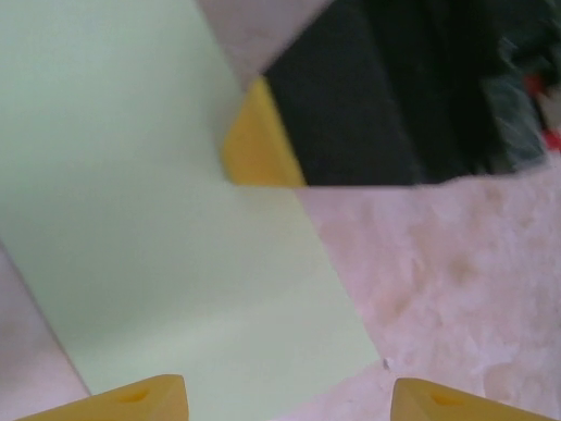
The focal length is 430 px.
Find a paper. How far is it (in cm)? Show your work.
Location: (94, 95)
Opposite edges: (10, 252), (219, 143)
Size in pixels = √((219 − 10)² + (252 − 143)²) = 236 px
Real size ≈ 8.9 cm
Depth = focal length × real size ÷ size in pixels = 430 × 8.9 ÷ 236 = 16.2 cm
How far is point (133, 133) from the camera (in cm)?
16.6
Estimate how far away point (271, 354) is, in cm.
18.7
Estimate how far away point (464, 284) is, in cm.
27.0
